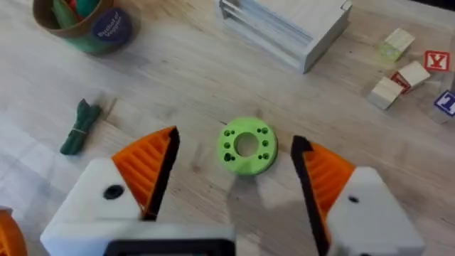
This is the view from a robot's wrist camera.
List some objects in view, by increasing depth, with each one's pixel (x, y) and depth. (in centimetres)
1. wooden letter block: [414, 74], 35.8 cm
2. wooden letter block: [434, 60], 35.8 cm
3. wooden letter block: [386, 92], 35.8 cm
4. green round disc: [259, 162], 37.4 cm
5. wooden letter block: [399, 40], 37.6 cm
6. white wooden box: [298, 33], 39.5 cm
7. vegetable toy bucket: [108, 27], 44.8 cm
8. green toy vegetable: [66, 18], 45.2 cm
9. dark green string bundle: [87, 114], 45.3 cm

